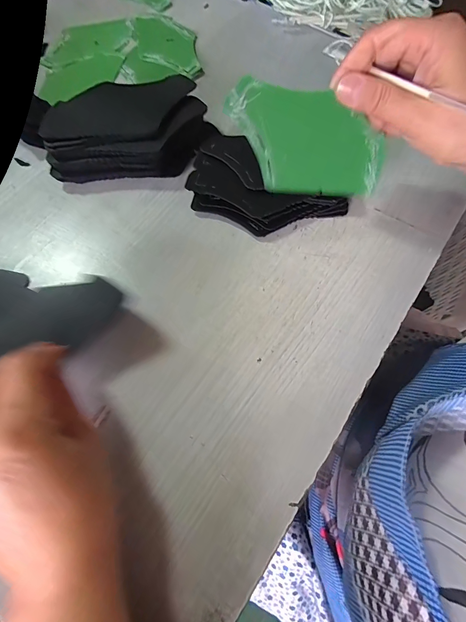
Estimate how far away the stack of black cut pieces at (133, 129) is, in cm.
31.0
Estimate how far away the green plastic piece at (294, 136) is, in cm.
24.5
